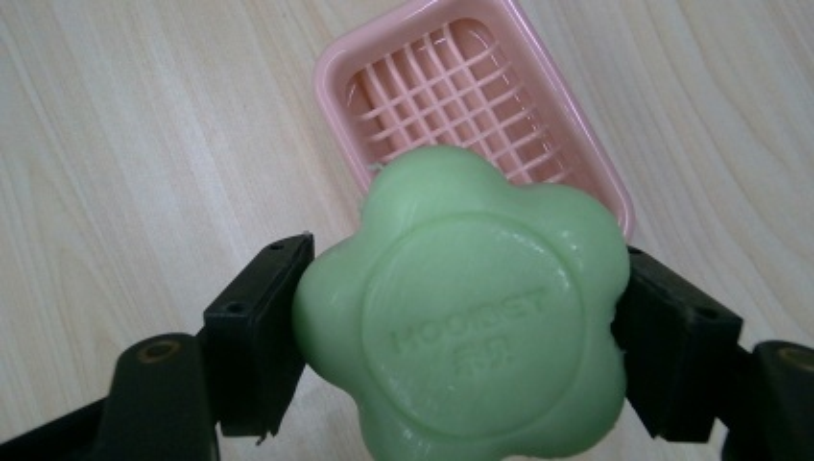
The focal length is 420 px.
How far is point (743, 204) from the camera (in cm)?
18.0
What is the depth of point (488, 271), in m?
0.069
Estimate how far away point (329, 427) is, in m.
0.182
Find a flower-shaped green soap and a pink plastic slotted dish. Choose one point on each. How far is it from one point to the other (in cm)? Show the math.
Flower-shaped green soap: pixel (454, 306), depth ~ 6.9 cm
Pink plastic slotted dish: pixel (438, 75), depth ~ 17.2 cm
Difference in the image plane ~ 7.6 cm
Depth difference = 17.2 - 6.9 = 10.3 cm
Distance = sqrt(difference in the image plane**2 + depth difference**2) = sqrt(7.6**2 + 10.3**2) = 12.8 cm
